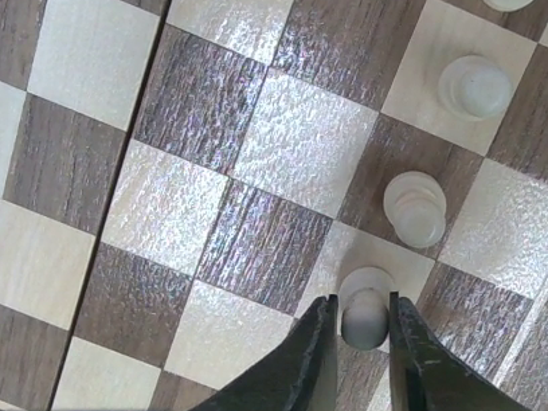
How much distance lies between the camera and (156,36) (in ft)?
0.508

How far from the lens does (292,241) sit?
159 millimetres

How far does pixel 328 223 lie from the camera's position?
0.156m

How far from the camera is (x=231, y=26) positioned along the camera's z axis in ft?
0.493

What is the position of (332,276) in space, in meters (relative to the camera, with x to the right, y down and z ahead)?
(0.017, 0.020, 0.159)

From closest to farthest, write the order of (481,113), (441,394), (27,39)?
1. (441,394)
2. (481,113)
3. (27,39)

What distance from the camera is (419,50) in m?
0.143

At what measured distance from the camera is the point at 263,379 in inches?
3.62

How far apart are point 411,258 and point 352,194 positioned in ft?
0.078

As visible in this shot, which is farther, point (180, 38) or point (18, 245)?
point (18, 245)

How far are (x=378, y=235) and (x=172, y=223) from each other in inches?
2.20

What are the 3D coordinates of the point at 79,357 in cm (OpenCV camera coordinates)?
(-5.6, 4.5, 17.8)

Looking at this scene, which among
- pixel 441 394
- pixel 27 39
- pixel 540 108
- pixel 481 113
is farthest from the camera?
pixel 27 39

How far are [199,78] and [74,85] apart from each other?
0.108 ft

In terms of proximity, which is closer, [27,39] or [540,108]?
[540,108]

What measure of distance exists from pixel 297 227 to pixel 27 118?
7.6 cm

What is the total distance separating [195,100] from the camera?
15.6 cm

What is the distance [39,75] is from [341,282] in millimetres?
95

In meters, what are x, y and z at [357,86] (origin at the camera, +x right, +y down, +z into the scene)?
(0.022, -0.030, 0.147)

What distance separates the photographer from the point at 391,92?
146 mm

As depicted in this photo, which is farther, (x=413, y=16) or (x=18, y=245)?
(x=18, y=245)

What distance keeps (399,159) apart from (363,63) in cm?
2.6

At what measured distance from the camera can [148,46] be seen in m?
0.155
